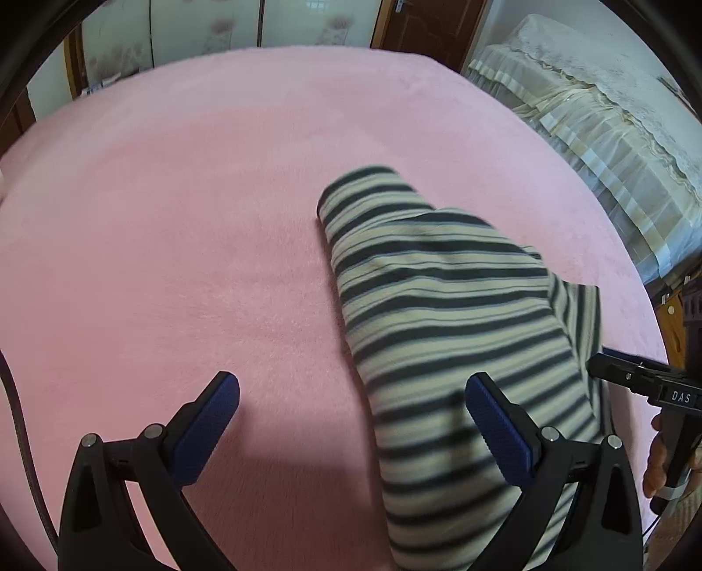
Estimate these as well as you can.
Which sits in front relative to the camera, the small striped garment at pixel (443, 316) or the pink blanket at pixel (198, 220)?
the small striped garment
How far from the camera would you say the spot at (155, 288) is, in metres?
0.150 metres
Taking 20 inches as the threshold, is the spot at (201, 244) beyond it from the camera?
no
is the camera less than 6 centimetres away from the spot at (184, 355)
no
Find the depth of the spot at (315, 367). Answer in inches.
5.7 inches
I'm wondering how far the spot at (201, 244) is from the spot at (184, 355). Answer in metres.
0.084 metres
